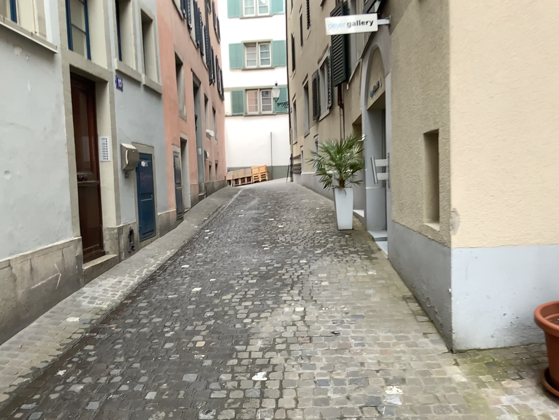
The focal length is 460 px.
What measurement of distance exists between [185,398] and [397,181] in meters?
3.08

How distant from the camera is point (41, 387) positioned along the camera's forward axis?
2936 mm

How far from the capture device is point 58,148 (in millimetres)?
4461

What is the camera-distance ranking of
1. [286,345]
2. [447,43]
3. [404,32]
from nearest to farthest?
[447,43], [286,345], [404,32]

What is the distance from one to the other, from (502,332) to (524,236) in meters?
0.68

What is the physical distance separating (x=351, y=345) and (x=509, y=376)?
3.33ft

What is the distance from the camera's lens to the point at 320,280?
4.98 meters

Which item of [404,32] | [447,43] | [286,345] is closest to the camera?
[447,43]

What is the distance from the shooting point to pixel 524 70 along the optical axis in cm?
305

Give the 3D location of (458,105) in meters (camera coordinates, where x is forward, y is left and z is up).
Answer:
(3.03, -1.20, 0.69)

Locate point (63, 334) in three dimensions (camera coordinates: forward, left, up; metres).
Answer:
(3.75, 1.71, -1.01)

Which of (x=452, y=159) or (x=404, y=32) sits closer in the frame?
(x=452, y=159)

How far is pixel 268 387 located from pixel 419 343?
1194 millimetres

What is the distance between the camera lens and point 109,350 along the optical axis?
3.46m

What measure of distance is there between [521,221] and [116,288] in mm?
3906

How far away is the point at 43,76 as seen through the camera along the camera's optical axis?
13.7 ft

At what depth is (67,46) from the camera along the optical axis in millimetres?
4781

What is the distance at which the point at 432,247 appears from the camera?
350 centimetres

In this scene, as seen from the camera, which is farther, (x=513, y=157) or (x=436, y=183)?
(x=436, y=183)

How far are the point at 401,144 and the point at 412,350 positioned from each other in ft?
6.92

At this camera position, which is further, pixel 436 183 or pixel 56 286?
pixel 56 286

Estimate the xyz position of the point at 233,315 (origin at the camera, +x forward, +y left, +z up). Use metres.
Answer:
(4.07, 0.36, -0.92)

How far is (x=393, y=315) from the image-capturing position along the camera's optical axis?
3895 mm
